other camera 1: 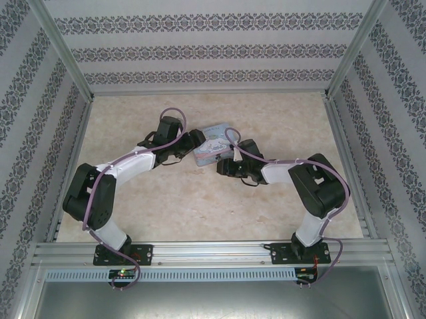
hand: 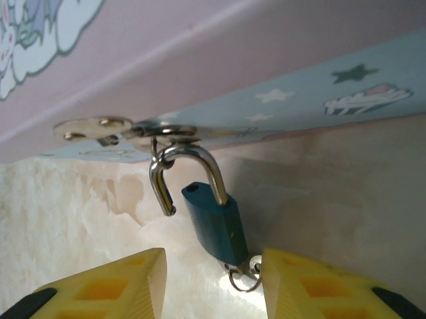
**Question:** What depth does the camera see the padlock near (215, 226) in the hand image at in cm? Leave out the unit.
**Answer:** 8.9

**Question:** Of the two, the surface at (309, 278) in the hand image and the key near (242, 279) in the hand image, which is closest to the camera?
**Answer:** surface at (309, 278) in the hand image

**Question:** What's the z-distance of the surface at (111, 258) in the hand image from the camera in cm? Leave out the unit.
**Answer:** 16.5

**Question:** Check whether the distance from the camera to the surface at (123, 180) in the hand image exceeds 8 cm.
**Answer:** yes

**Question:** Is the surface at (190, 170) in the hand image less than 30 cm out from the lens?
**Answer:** yes

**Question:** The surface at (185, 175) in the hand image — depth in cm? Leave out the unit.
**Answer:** 12.8

